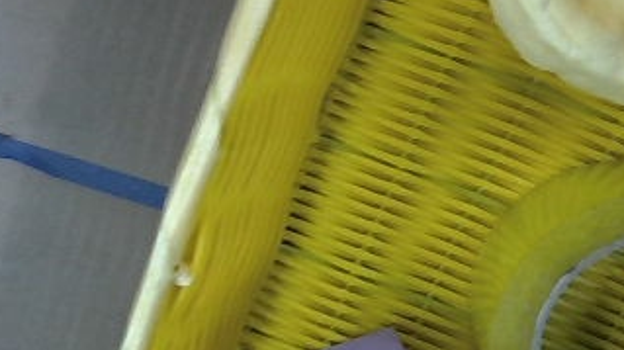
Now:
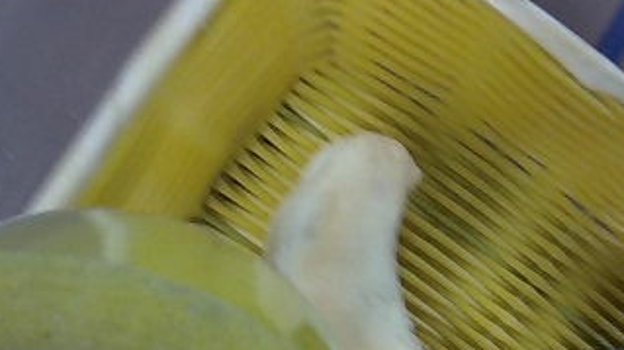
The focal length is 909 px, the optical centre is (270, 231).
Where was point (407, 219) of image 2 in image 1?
out of view
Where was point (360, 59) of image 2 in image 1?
out of view
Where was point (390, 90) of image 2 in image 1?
out of view
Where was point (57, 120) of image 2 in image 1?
out of view
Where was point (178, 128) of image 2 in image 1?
out of view
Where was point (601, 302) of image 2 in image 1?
out of view
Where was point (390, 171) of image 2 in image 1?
out of view
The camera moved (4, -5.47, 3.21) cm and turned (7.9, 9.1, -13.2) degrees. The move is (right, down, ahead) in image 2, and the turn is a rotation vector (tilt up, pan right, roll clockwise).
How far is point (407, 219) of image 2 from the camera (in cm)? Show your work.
Same point in image 1: out of view, so can't triangulate
Estimated depth ≈ 30.2 cm
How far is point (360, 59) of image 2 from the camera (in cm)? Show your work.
Same point in image 1: out of view, so can't triangulate
Estimated depth ≈ 28.9 cm
